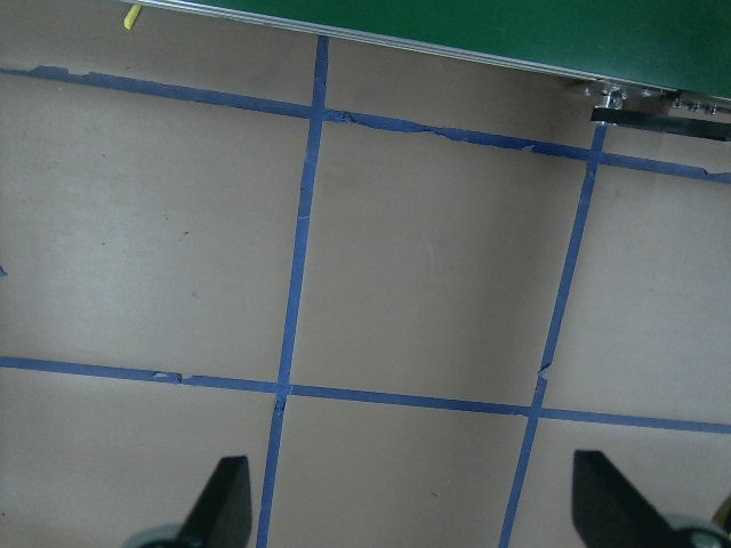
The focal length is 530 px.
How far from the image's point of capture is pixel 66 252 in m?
0.43

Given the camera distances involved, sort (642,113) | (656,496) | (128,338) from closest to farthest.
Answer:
1. (642,113)
2. (128,338)
3. (656,496)

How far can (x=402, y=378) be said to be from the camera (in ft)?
1.59

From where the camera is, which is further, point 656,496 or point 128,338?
point 656,496

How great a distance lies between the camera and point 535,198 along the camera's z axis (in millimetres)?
457

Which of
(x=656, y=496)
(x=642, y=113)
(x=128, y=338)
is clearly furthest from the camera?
(x=656, y=496)

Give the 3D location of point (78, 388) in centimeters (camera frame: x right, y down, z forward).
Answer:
(-25.5, 10.1, 46.0)

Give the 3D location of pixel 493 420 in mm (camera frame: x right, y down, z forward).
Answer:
(118, 141, 505)

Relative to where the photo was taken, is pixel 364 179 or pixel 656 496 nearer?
pixel 364 179

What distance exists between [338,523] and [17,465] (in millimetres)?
298

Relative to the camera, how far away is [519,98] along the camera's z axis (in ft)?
1.43

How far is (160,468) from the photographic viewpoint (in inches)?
19.09

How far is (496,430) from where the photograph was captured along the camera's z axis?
0.51 metres

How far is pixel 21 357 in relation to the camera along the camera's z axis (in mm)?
449

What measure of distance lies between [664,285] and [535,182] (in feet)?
0.53

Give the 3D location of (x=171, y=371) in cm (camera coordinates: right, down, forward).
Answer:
(-17.4, 8.7, 46.4)

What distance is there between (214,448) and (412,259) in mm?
251

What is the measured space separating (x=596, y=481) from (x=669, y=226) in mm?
417

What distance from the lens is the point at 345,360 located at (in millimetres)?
476

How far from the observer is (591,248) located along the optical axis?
473 millimetres

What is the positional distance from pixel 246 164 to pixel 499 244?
0.743 feet

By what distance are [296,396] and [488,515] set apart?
0.23 metres
